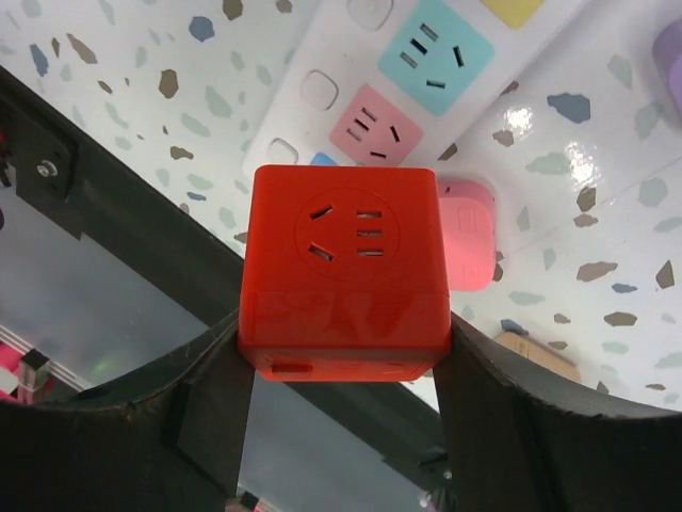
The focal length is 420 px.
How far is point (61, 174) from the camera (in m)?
0.326
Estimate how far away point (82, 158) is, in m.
0.318
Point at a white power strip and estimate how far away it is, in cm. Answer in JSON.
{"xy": [389, 79], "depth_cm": 17.1}
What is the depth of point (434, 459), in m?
0.415
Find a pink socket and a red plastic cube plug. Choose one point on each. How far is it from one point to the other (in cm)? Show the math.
Pink socket: at (467, 205), depth ≈ 21.1 cm
Red plastic cube plug: at (346, 299), depth ≈ 11.6 cm
Offset across the image ≈ 7.2 cm
Depth offset = 21.1 − 11.6 = 9.5 cm
Distance = √(offset across the image² + depth offset²) = √(7.2² + 9.5²) = 11.9 cm
